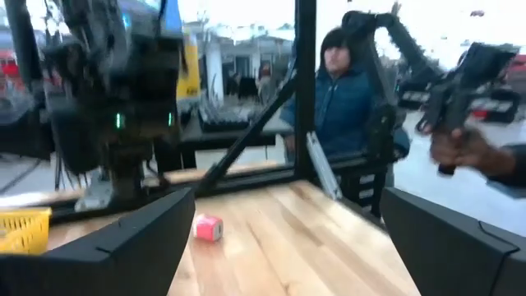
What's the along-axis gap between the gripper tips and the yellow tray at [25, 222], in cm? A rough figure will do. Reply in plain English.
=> The yellow tray: 21 centimetres.
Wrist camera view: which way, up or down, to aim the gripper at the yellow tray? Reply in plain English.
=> Needs to go down.
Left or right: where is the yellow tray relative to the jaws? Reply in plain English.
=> The answer is left.
